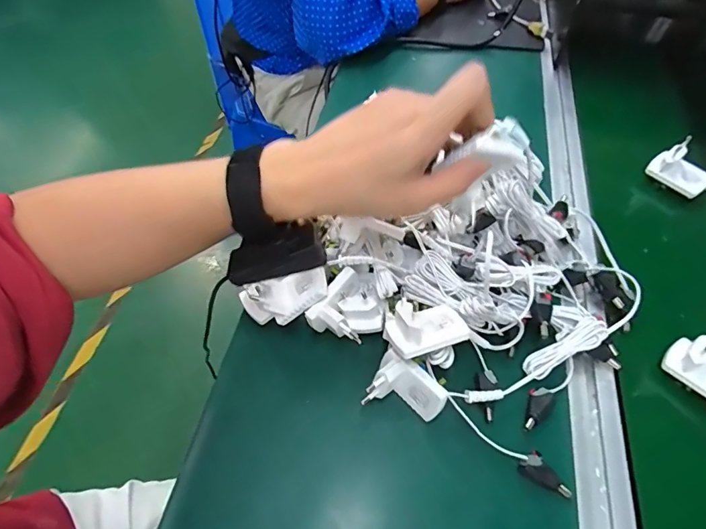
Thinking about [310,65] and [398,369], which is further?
[310,65]

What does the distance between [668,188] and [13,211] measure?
2.135ft

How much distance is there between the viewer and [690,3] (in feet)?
2.082

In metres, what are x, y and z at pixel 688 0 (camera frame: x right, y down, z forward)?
(0.467, -0.368, 0.635)

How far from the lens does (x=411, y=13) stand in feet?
2.240

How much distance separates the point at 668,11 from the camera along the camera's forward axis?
64.1 cm

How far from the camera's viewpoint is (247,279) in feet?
1.097

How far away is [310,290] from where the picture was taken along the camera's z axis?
37.6 centimetres

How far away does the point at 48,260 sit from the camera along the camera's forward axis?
32.0 centimetres

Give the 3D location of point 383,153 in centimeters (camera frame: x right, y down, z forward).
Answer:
(1.8, -6.8, 27.6)

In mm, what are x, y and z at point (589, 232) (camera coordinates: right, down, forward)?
(252, -34, 485)

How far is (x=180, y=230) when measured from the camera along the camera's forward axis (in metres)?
0.328

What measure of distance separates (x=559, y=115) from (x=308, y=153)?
457 mm

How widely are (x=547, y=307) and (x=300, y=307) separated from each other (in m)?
0.211

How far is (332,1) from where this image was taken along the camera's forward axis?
62.9 centimetres

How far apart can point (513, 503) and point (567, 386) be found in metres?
0.110

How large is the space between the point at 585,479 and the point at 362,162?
0.296 m

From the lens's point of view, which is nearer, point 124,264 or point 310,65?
point 124,264

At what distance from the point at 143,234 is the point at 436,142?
0.215 meters

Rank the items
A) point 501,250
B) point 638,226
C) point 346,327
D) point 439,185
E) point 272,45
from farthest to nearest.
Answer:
1. point 272,45
2. point 638,226
3. point 501,250
4. point 346,327
5. point 439,185

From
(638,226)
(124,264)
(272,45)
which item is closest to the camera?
(124,264)

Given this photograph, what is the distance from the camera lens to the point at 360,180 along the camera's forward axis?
28.2 centimetres

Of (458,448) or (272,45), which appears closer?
(458,448)
